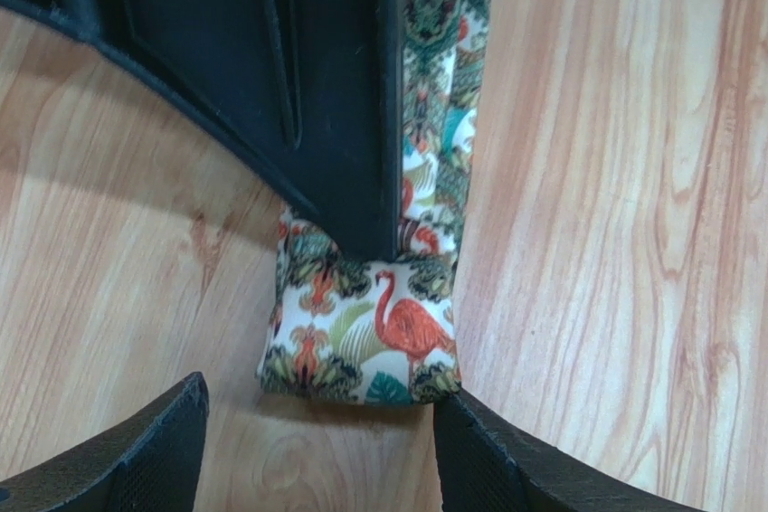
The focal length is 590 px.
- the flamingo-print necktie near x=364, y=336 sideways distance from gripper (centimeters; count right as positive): 1.0
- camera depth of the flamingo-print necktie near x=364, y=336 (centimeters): 13.6
